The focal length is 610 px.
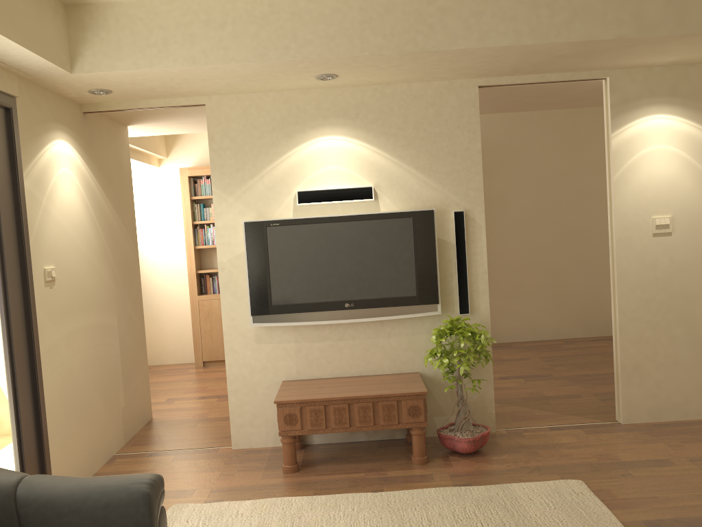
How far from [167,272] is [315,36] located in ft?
15.9

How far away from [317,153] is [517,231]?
4.06 metres

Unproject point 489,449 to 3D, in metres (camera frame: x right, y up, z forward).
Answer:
(0.95, -1.29, 4.20)

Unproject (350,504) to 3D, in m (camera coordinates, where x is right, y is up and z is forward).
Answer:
(0.00, -1.39, 3.50)

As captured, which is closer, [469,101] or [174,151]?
[469,101]

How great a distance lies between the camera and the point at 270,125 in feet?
14.4

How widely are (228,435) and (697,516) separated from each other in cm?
326

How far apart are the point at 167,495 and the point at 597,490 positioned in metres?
2.58

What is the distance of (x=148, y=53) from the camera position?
3591mm

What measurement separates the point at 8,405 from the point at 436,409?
9.17 ft

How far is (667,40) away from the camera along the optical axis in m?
3.71

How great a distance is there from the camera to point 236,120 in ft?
14.4

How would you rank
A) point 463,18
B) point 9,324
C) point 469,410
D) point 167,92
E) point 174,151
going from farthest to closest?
point 174,151
point 469,410
point 167,92
point 463,18
point 9,324

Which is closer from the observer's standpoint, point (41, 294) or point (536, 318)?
point (41, 294)

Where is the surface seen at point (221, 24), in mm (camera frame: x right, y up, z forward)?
(-765, 1408, 3582)

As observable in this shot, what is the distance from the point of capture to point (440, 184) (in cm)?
442

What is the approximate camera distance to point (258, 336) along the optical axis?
448 cm

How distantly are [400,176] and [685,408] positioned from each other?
8.99 ft

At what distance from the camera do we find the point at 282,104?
4.39 metres

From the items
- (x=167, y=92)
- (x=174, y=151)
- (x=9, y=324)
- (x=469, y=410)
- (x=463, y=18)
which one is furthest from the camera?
(x=174, y=151)

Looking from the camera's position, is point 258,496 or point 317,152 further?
point 317,152

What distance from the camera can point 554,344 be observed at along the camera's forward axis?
7487 millimetres

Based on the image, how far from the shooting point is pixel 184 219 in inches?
290
